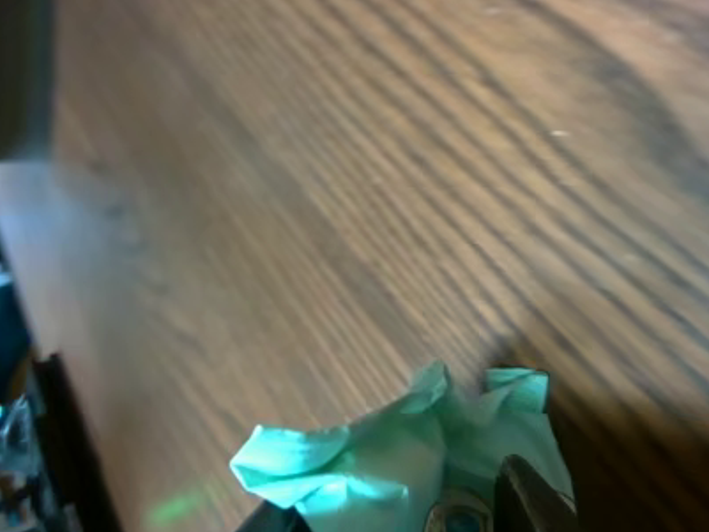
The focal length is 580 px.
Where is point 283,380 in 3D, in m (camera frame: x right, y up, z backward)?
(-0.021, -0.035, -0.175)

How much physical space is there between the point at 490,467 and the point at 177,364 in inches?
7.16

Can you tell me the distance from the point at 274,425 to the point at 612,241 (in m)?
0.128

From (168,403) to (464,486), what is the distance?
0.198 m

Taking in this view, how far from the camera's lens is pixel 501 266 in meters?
0.105

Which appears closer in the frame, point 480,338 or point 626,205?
point 626,205

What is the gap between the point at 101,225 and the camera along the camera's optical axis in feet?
1.001

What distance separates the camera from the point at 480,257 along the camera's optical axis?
0.356 feet

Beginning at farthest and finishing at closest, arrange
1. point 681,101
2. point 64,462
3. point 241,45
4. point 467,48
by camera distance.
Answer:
point 64,462, point 241,45, point 467,48, point 681,101

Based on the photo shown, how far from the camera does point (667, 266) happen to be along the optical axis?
0.261ft

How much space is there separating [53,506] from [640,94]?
37.4cm

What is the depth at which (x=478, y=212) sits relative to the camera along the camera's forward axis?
108mm

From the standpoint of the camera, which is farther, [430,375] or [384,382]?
[384,382]

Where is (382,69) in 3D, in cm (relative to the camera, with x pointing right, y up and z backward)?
(0.6, 4.2, -12.4)

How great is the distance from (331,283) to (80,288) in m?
0.259

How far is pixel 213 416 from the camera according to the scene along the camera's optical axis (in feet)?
0.725

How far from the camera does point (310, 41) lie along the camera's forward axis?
145 mm

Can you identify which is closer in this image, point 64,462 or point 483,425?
point 483,425

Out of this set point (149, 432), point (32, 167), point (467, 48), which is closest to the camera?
point (467, 48)

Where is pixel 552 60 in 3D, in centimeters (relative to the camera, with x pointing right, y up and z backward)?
(3.3, 3.4, -9.1)

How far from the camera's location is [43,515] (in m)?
0.340

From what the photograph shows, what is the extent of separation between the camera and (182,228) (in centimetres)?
22.3

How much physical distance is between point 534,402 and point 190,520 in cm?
20.6
